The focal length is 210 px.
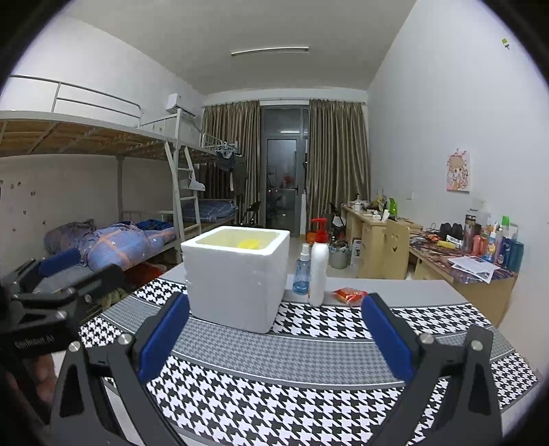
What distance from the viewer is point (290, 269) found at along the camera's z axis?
100.72 inches

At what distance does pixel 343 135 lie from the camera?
11.440 feet

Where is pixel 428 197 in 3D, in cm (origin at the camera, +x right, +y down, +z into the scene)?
(144.7, -34.0, 158.3)

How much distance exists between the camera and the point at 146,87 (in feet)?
6.967

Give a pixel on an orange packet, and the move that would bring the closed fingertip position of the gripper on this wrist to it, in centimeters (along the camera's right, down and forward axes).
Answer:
(350, 294), offset (17.9, 10.8, 33.4)

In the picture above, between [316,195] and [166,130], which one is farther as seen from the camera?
[316,195]

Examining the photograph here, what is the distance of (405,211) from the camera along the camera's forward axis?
2090mm

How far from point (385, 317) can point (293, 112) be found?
14.450ft

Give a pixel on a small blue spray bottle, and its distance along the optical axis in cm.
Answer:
(302,271), 51.1 cm

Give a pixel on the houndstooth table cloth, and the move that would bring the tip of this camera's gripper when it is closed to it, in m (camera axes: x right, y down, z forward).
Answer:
[309, 395], offset (0.046, 0.184, 0.093)

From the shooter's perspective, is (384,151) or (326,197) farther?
(326,197)

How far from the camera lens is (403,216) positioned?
2.165 metres

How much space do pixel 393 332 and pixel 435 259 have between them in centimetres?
95.9

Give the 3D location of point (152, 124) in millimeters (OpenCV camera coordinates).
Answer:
(-1824, -1624, 2436)

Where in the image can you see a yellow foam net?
(249, 244)

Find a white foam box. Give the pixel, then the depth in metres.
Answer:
[237, 278], 0.342 metres

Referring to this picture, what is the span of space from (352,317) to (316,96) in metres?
4.257

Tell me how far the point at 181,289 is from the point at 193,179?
1836 mm

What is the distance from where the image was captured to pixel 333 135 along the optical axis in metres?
3.524

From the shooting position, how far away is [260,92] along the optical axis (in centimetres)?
360.1

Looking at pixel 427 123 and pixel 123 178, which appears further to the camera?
pixel 123 178

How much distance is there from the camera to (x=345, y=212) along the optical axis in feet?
11.120
